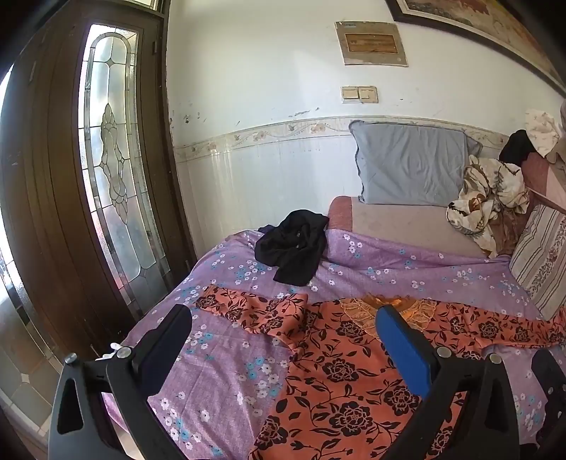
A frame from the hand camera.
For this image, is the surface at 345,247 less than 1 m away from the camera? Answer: Yes
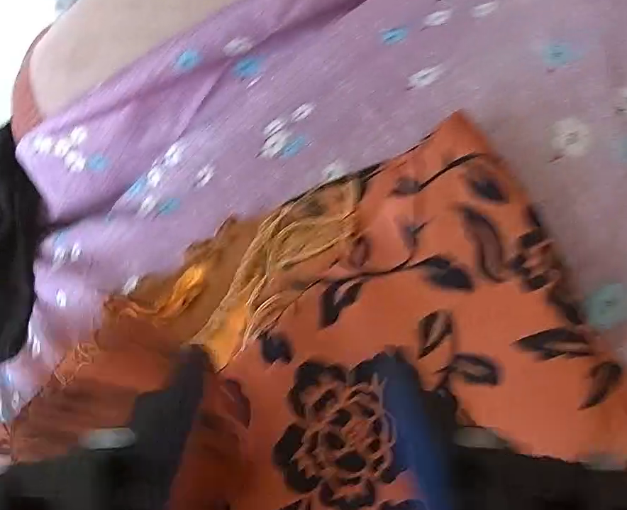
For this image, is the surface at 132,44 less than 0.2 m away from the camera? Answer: No
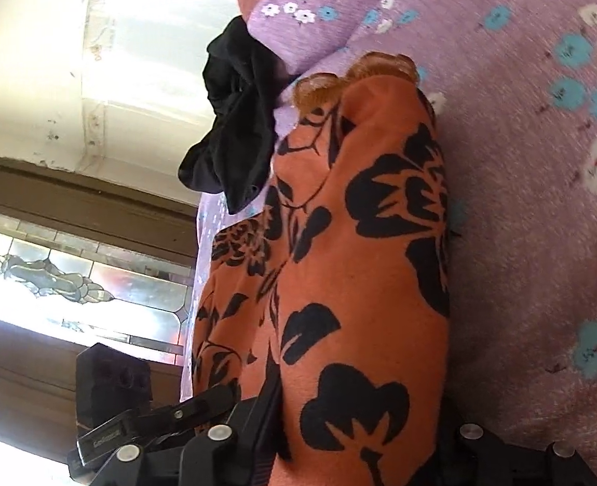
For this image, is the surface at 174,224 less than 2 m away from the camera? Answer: Yes
